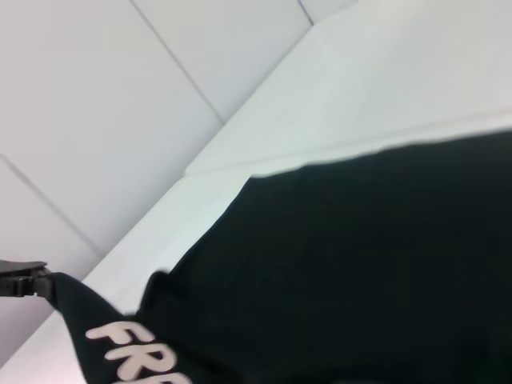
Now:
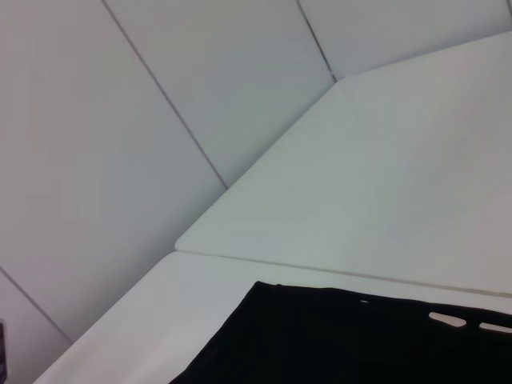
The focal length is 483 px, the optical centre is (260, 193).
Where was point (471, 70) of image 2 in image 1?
out of view
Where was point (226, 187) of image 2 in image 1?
[223, 123]
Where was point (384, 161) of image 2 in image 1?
[352, 72]
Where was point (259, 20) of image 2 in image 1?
out of view
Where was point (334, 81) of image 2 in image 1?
[311, 25]
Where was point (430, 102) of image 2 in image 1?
[389, 23]
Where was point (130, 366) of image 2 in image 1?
[161, 248]
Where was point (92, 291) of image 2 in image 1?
[120, 215]
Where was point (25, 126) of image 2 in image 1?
[50, 75]
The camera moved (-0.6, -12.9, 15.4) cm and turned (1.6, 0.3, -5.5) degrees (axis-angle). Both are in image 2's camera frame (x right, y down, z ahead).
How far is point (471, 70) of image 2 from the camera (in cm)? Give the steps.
In image 1: out of view, so can't triangulate
Depth by eye: about 82.6 cm
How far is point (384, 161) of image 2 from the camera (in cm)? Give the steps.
In image 1: (352, 72)
Lens distortion: small
With the camera's turn undone = (352, 72) rotated by (-1.6, -0.3, 5.5) degrees = (359, 95)
Disparity in y = 95 - 161 = -66 px
Pixels from centre = 95 - 193 = -98 px
Depth = (focal length * move down - pixels from centre * move ahead) / disparity = (483 * (-12.9) - (-98) * 15.4) / (-66) = (-6230.7 - (-1509.2)) / (-66) = -4721.5 / (-66) = 71.5 cm
